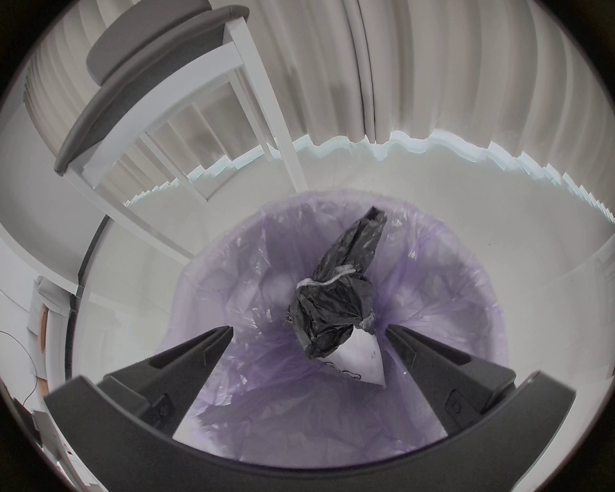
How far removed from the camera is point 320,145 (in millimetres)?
606

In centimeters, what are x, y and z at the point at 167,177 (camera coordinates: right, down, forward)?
(-96.4, -48.8, 88.3)

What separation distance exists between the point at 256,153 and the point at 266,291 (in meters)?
0.77

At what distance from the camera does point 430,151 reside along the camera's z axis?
44.5 centimetres

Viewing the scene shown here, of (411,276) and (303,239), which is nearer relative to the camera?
(411,276)

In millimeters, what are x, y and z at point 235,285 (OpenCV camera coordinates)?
(-66, 35, 144)

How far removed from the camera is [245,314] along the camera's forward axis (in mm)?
153

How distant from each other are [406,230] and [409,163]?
0.49 m

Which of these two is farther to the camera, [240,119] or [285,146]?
[240,119]

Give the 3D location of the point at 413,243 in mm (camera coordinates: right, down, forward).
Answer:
(76, -3, 106)

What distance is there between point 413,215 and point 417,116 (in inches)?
22.69

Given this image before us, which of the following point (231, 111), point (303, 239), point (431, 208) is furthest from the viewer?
point (231, 111)

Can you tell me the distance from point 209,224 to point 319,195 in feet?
1.89

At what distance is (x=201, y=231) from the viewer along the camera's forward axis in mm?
557

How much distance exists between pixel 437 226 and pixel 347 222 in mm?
67

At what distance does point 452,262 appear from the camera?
85 mm

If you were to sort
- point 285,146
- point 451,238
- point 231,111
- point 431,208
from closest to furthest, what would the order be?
1. point 451,238
2. point 285,146
3. point 431,208
4. point 231,111

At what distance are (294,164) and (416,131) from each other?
0.48 metres

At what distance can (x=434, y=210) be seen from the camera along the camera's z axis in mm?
347

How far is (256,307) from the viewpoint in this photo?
0.520 ft

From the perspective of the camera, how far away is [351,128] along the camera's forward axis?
47.2 cm

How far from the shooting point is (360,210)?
0.405 ft

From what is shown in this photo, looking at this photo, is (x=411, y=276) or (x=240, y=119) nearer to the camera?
(x=411, y=276)
